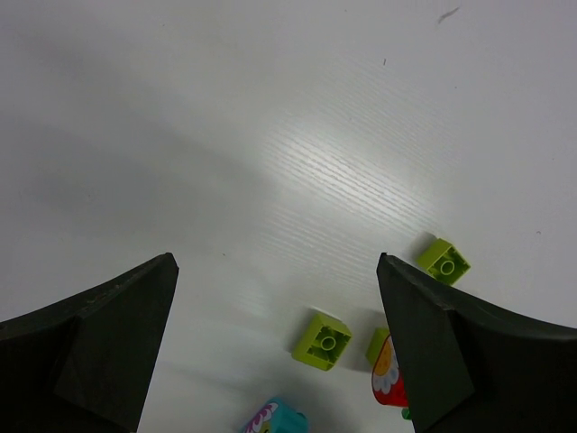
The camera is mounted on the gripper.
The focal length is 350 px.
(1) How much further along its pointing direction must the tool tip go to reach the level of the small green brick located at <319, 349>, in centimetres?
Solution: 2.6 centimetres along the approach axis.
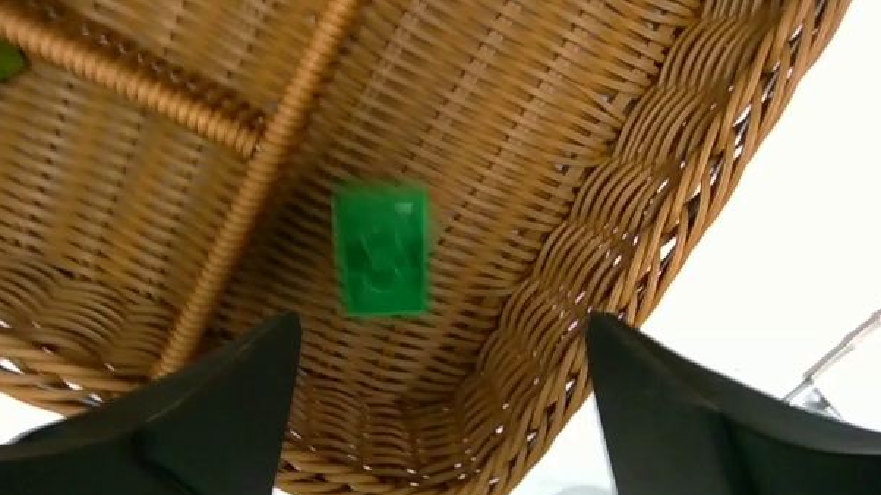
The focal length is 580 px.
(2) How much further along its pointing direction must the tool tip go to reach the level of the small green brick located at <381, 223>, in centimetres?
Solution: 4.9 centimetres along the approach axis.
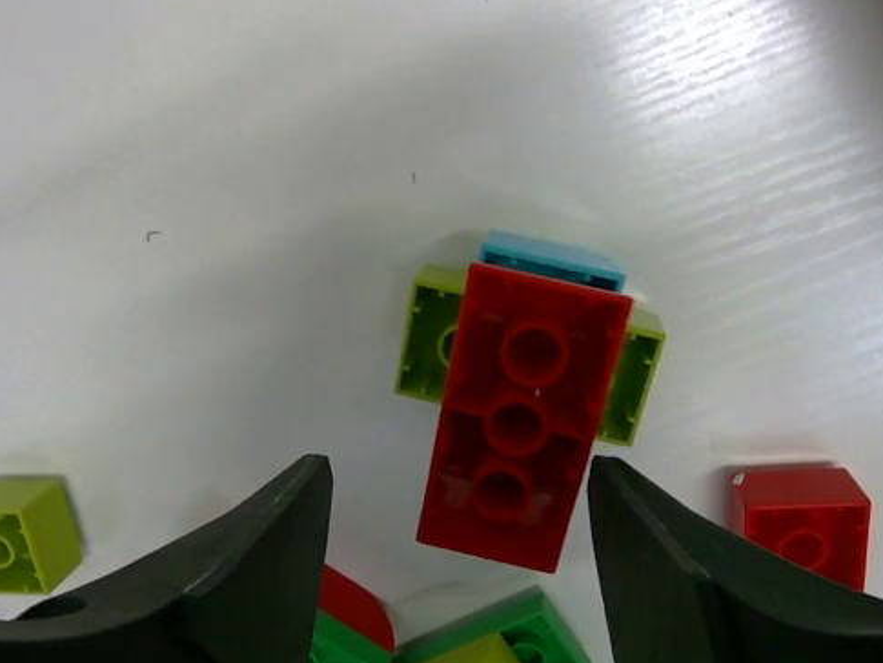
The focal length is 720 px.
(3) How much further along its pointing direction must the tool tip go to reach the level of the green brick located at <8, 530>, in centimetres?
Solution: 2.8 centimetres along the approach axis.
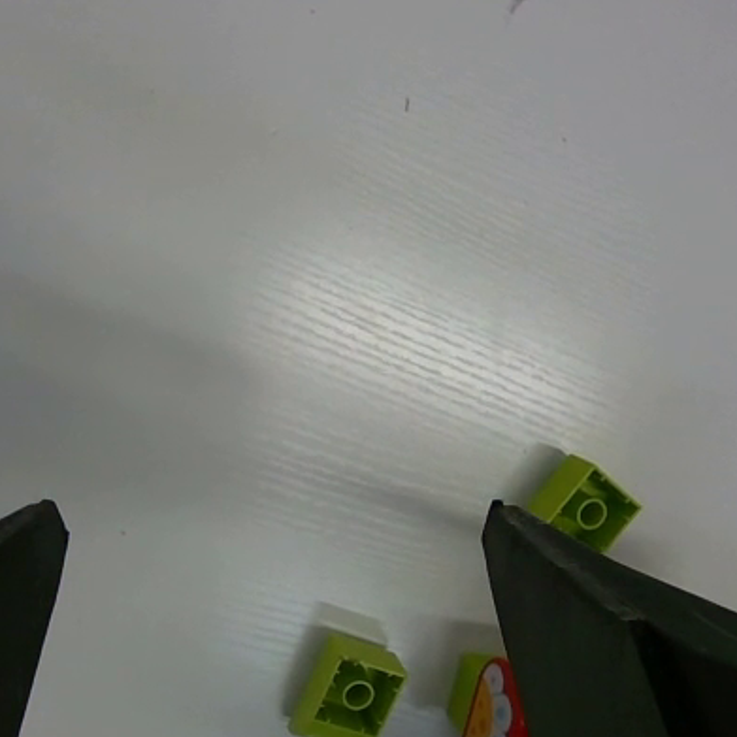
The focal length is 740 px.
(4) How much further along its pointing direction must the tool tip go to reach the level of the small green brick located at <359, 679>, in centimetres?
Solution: 3.2 centimetres along the approach axis.
